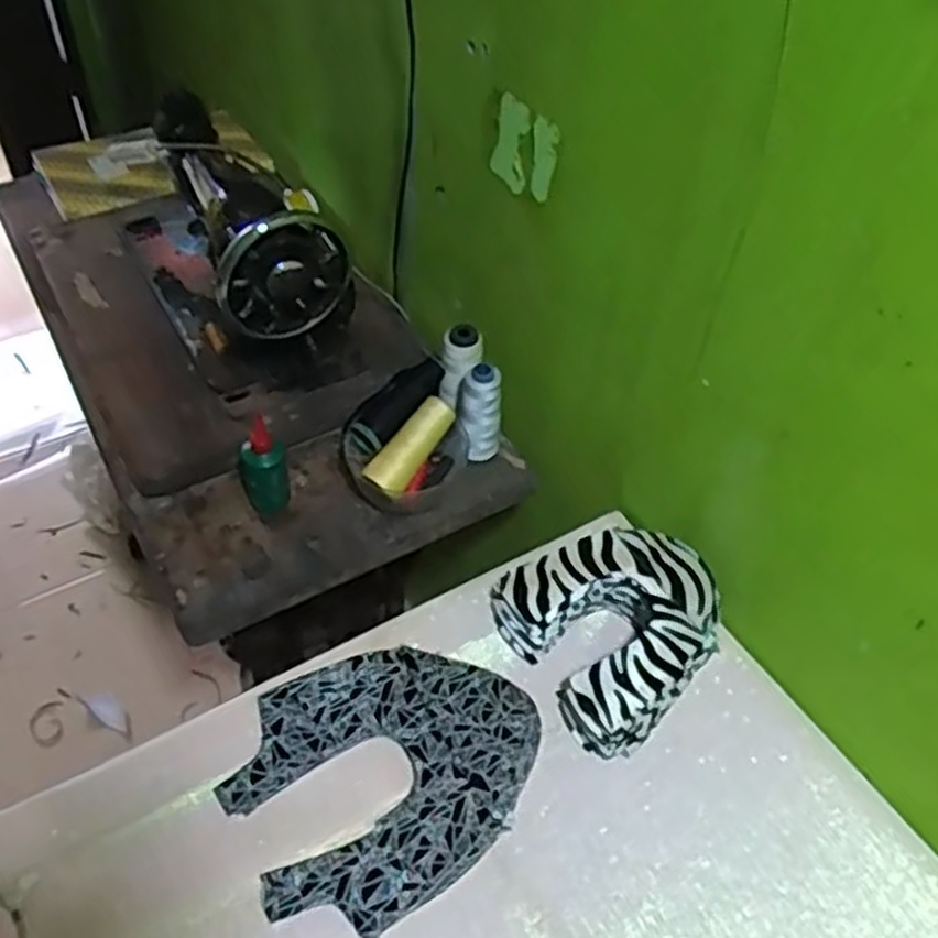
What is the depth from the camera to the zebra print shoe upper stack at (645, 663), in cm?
74.9
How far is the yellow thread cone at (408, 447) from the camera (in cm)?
86.6
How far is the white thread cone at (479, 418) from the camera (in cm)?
89.6
